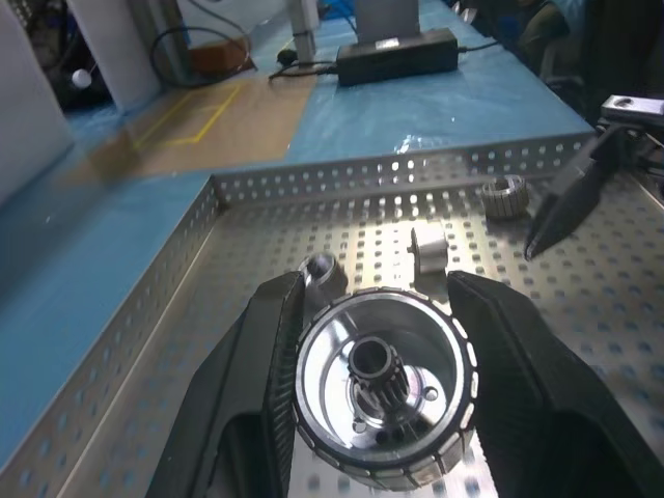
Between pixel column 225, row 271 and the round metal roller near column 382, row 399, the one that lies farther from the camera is pixel column 225, row 271.
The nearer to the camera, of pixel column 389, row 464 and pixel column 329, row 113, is pixel column 389, row 464.
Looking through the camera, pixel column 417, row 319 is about 9.1 cm away.
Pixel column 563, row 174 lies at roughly 19.2 cm from the camera.
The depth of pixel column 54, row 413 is 21.9 cm.
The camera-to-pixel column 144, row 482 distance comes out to 20.9 cm.
